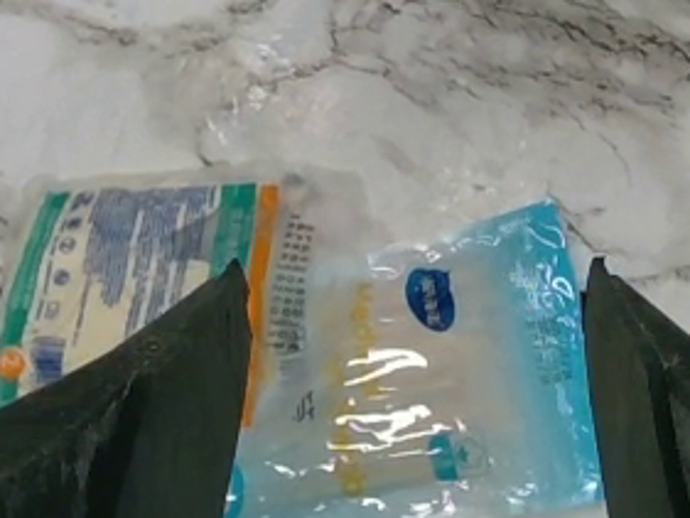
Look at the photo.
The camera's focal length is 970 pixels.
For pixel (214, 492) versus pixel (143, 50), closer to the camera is pixel (214, 492).
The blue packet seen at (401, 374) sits 30.6 centimetres from the camera.
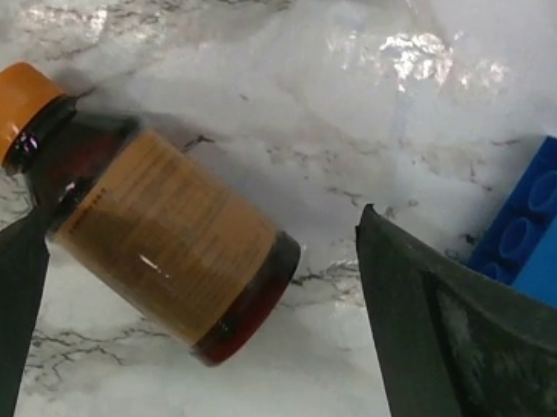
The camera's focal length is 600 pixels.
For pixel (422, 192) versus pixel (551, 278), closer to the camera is pixel (551, 278).
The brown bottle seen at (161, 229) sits 15.6 centimetres from the camera.
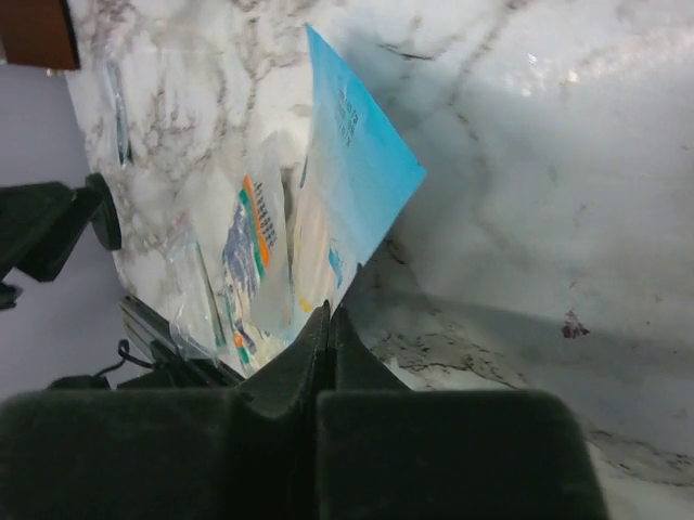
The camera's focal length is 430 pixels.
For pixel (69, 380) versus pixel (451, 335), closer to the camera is pixel (451, 335).
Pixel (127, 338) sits 72.3 centimetres from the camera.
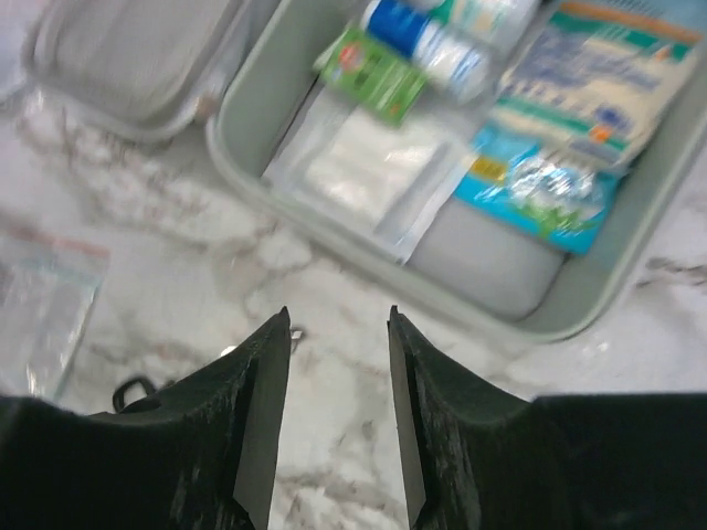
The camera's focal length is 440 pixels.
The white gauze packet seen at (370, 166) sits 26.9 centimetres from the camera.
